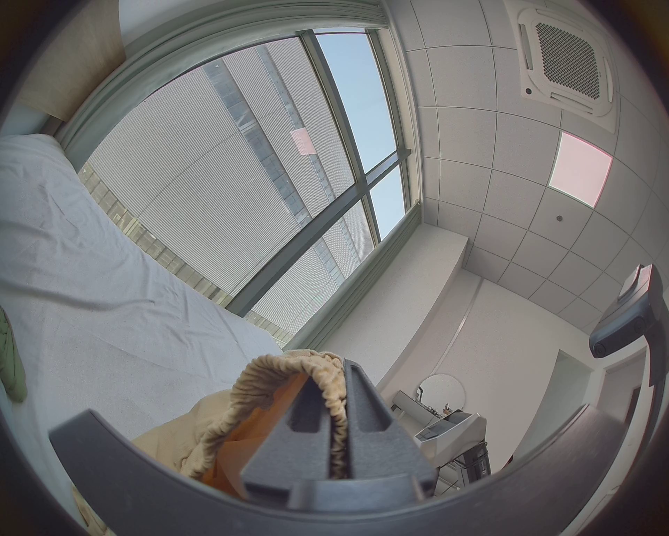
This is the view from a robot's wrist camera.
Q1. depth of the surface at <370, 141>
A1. 163.3 cm

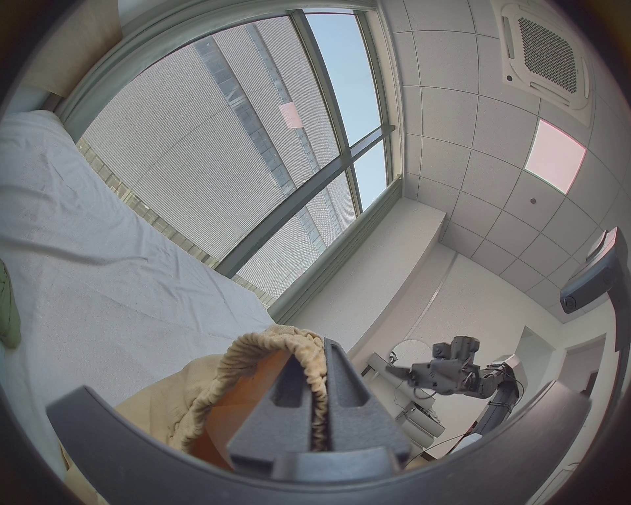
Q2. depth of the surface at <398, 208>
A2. 249.2 cm

